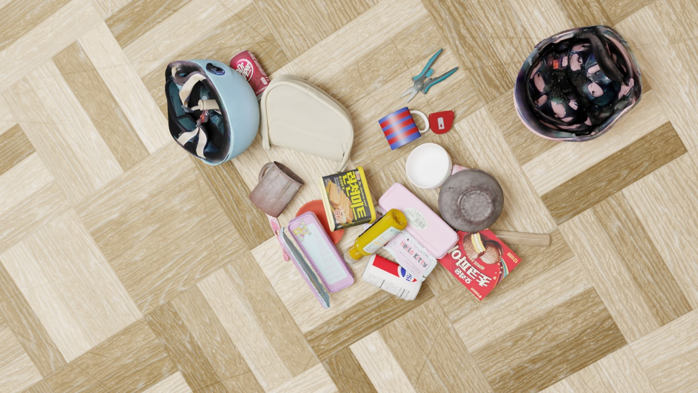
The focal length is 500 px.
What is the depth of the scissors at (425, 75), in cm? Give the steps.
Opposite edges: (407, 103), (450, 69)
Real size parallel to the image plane ≈ 12.6 cm
Size in the image = √((450 − 407)² + (103 − 69)²) = 55 px
Depth = focal length × real size / size in the image = 500 × 12.6 / 55 = 114.5 cm
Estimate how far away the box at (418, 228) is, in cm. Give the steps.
Opposite edges: (380, 197), (445, 254)
Real size parallel to the image plane ≈ 20.1 cm
Size in the image = √((445 − 380)² + (254 − 197)²) = 86 px
Depth = focal length × real size / size in the image = 500 × 20.1 / 86 = 116.9 cm
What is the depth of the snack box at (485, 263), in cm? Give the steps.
Opposite edges: (457, 231), (505, 276)
Real size parallel to the image plane ≈ 15.4 cm
Size in the image = √((505 − 457)² + (276 − 231)²) = 66 px
Depth = focal length × real size / size in the image = 500 × 15.4 / 66 = 116.7 cm
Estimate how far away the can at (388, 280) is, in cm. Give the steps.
Opposite edges: (366, 265), (419, 290)
Real size parallel to the image plane ≈ 13.9 cm
Size in the image = √((419 − 366)² + (290 − 265)²) = 59 px
Depth = focal length × real size / size in the image = 500 × 13.9 / 59 = 117.8 cm
